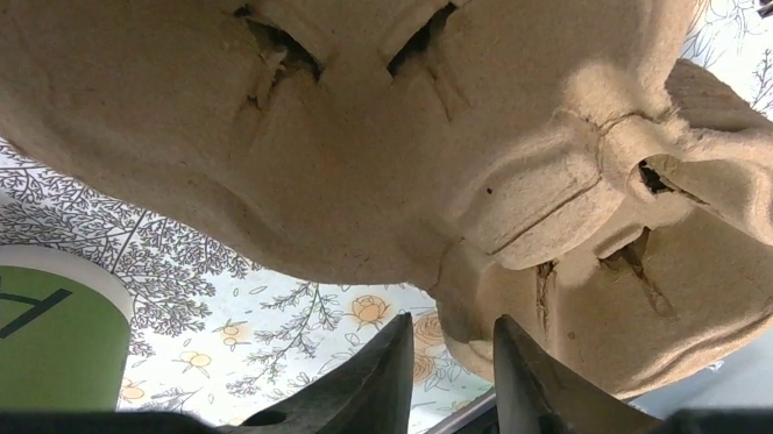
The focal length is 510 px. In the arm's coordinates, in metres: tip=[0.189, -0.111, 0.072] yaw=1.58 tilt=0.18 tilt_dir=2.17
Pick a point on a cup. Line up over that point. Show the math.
Cup: pixel (44, 306)
Spot straight below the gripper: (452, 324)
Offset right in the image: about -0.138 m
Offset up in the image: about -0.015 m (measured in the arm's xy plane; from this camera angle, the point appears above the landing spot)
Image right, in the arm's axes = (cos(yaw), sin(yaw)) = (cos(1.58), sin(1.58)) = (-0.009, 1.000)
Image up, in the arm's axes = (-sin(yaw), cos(yaw)) = (-1.000, -0.009)
Move = offset right * image right + offset up * image up = -0.138 * (-0.009, 1.000) + (-0.015) * (-1.000, -0.009) = (0.016, -0.138) m
Goal = tip + move = (0.189, -0.111) + (0.016, -0.138) = (0.205, -0.249) m
Length of the move = sqrt(0.016^2 + (-0.138)^2) = 0.139 m
Lined up already (within 0.02 m)? 0.139 >= 0.02, so no
